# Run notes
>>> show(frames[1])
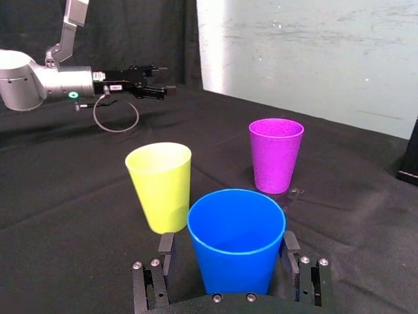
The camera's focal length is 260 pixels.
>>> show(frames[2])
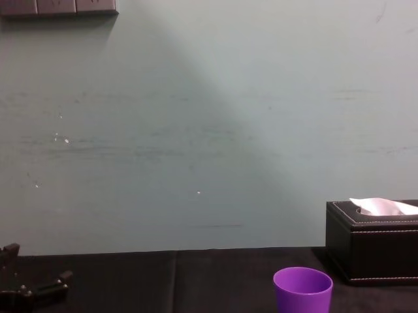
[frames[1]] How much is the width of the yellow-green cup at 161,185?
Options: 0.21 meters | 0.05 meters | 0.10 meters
0.05 meters

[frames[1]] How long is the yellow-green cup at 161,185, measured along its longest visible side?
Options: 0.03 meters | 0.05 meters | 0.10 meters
0.10 meters

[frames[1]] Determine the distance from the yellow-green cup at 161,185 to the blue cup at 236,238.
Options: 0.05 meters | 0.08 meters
0.08 meters

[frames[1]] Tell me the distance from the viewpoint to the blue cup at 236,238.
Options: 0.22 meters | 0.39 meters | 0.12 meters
0.22 meters

